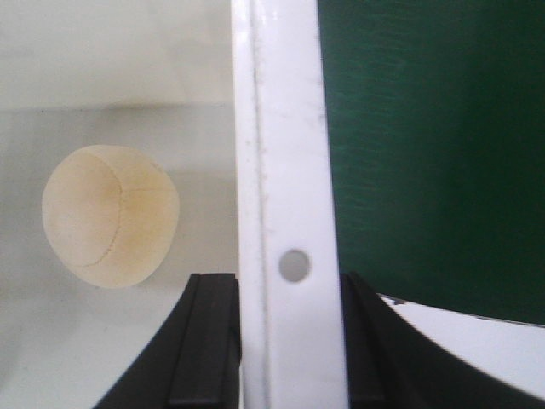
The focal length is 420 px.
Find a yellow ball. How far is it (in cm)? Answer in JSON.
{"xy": [111, 204], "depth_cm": 24.1}
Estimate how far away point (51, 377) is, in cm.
28.2
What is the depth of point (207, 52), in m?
0.238
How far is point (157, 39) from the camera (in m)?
0.227
